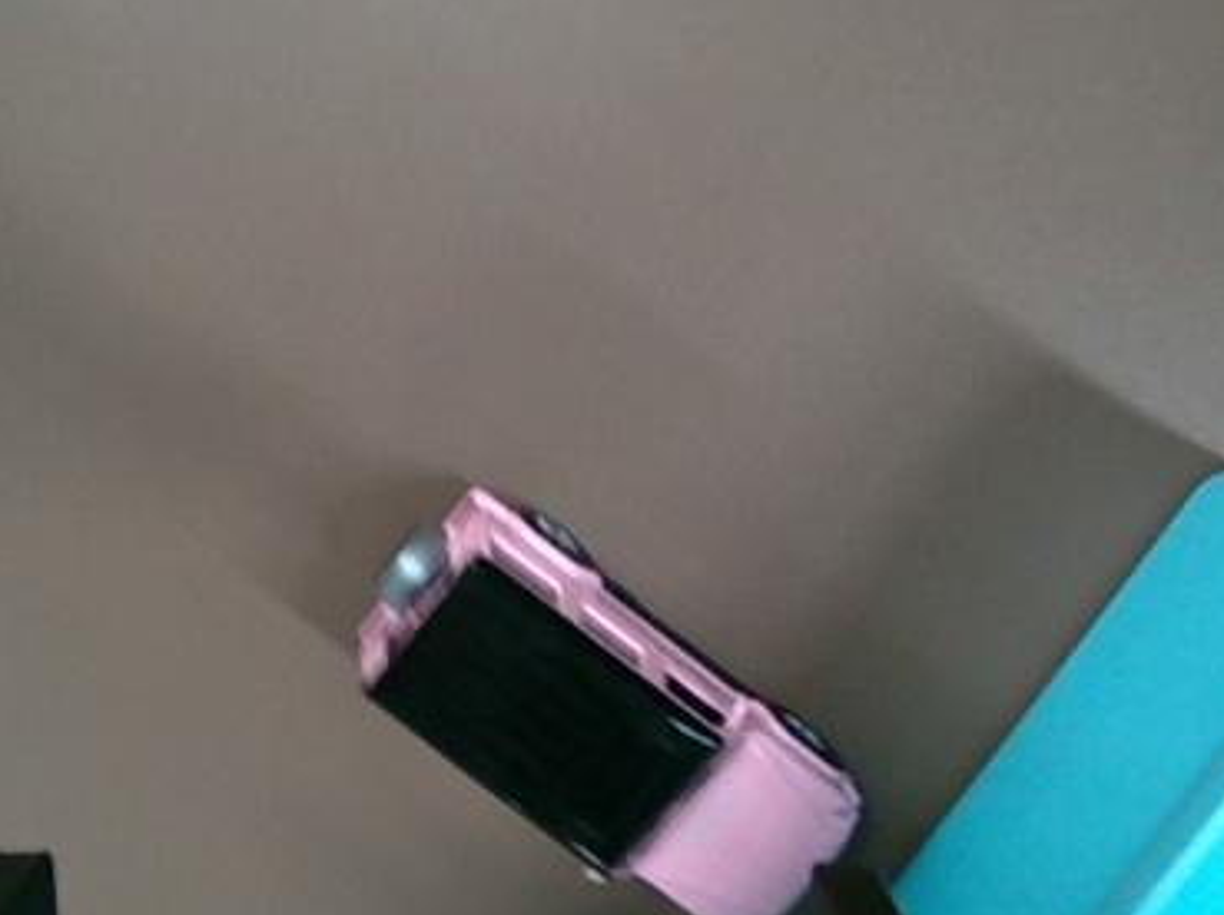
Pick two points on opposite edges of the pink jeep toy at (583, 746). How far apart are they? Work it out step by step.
Real size ≈ 5.6 cm
Edge pixels: (529, 815), (673, 634)
Apparent size = sqrt((673 - 529)^2 + (815 - 634)^2) = 231 px
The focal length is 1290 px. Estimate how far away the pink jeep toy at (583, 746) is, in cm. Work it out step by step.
Depth = focal length * real size / apparent size = 1290 * 5.6 / 231 = 31.3 cm
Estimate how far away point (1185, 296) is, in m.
0.314
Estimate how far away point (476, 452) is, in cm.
32.7
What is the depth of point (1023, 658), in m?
0.328
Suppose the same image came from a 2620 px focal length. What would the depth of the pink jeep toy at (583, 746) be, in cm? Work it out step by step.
Depth = focal length * real size / apparent size = 2620 * 5.6 / 231 = 63.5 cm
